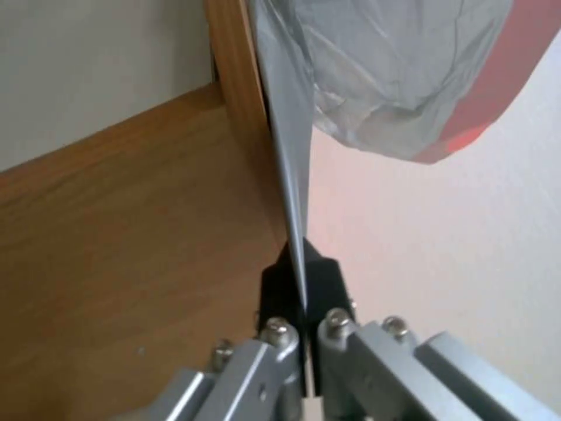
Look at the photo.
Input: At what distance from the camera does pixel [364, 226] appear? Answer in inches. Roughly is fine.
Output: 17 inches.
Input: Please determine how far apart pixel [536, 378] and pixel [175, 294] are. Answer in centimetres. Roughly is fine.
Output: I get 39 centimetres.
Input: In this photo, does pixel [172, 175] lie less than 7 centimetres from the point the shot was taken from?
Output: No
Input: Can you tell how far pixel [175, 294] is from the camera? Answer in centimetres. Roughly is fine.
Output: Pixel [175, 294] sits about 17 centimetres away.
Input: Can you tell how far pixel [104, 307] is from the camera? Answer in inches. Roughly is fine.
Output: Pixel [104, 307] sits about 7 inches away.
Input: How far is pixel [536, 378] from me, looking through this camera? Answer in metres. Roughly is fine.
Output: Depth: 0.32 metres.
